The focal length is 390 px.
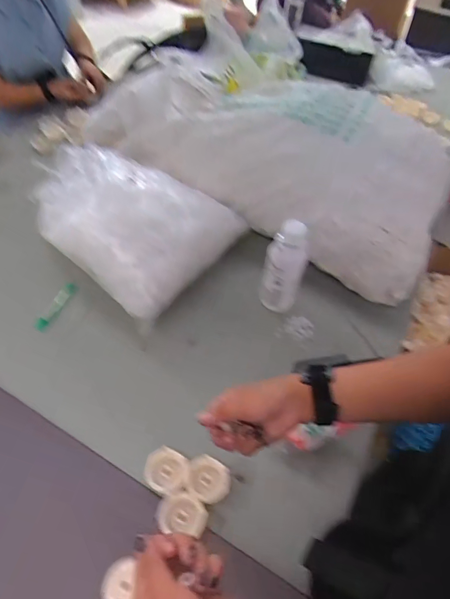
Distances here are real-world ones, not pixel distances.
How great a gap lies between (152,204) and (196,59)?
55.7 cm

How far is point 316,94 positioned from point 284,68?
1.625 ft

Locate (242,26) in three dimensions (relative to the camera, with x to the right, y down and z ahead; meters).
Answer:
(0.059, -0.935, 1.342)

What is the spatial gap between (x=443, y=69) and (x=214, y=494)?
5.991ft

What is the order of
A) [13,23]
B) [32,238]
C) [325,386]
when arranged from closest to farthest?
1. [325,386]
2. [32,238]
3. [13,23]

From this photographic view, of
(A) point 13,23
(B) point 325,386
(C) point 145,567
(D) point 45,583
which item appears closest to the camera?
(C) point 145,567

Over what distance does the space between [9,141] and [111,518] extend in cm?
96.5

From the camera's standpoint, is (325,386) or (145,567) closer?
(145,567)

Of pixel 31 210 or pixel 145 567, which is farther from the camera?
pixel 31 210

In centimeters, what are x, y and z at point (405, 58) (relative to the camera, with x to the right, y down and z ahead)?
(75.5, -100.7, 163.8)

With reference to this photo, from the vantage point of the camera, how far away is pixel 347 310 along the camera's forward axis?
2.568 feet

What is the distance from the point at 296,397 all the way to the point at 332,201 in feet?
1.588

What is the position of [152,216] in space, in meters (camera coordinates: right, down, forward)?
(-0.135, -0.154, 0.732)

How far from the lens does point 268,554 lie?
1.743ft

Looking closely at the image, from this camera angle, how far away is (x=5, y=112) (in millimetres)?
1230

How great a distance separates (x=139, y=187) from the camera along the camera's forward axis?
0.743 metres

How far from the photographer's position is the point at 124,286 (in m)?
0.710

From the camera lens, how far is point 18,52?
117.3cm

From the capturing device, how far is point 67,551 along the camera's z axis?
2.301 feet

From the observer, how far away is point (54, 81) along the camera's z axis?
3.874 ft

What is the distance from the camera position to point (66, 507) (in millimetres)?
739

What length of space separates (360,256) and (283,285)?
0.537ft

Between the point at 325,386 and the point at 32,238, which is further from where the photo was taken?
the point at 32,238
